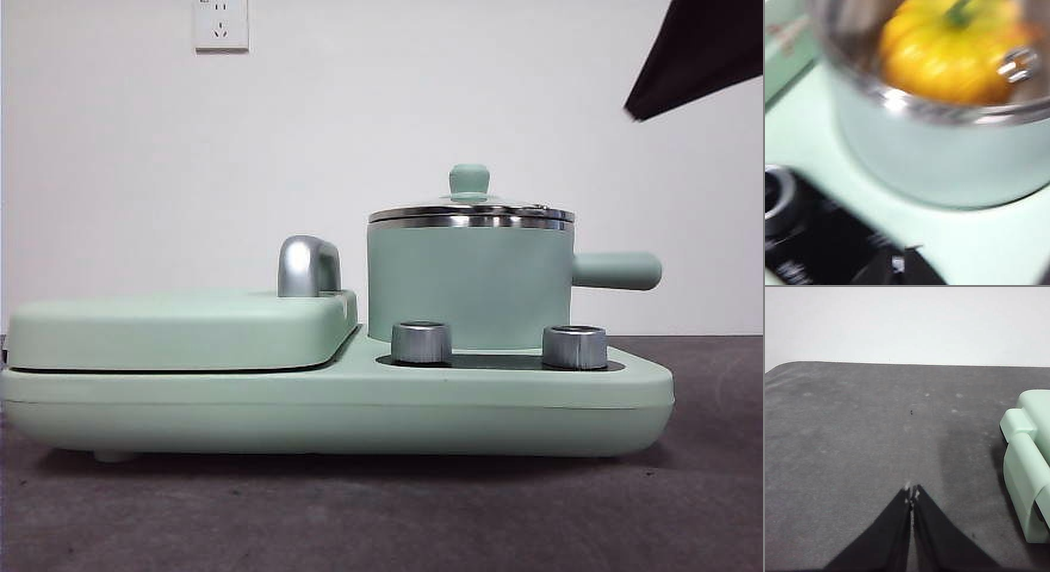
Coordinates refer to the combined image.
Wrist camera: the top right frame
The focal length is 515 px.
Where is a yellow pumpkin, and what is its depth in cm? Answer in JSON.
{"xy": [949, 45], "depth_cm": 26.0}
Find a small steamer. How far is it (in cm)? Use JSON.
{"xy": [978, 134], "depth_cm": 21.2}
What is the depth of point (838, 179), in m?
0.289
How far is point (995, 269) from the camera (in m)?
0.257
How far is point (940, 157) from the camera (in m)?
0.232
